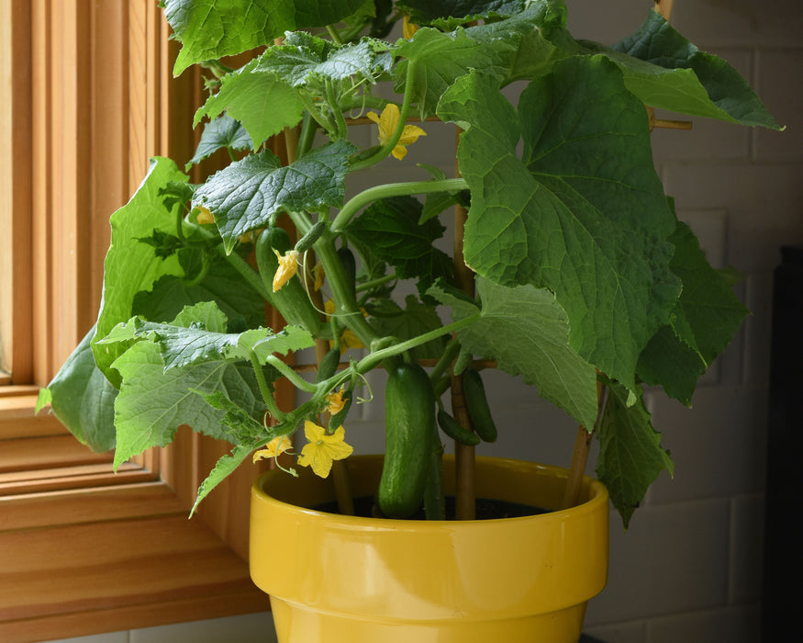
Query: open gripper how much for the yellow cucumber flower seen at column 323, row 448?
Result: 1.5 inches.
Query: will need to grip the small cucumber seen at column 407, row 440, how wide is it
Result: 1.3 inches.
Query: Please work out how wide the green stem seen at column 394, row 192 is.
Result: 0.4 inches.
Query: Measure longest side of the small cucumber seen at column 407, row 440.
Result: 4.4 inches.
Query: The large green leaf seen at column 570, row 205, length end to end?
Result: 8.7 inches.
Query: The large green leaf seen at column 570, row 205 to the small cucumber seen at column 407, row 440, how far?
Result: 8.3 inches.
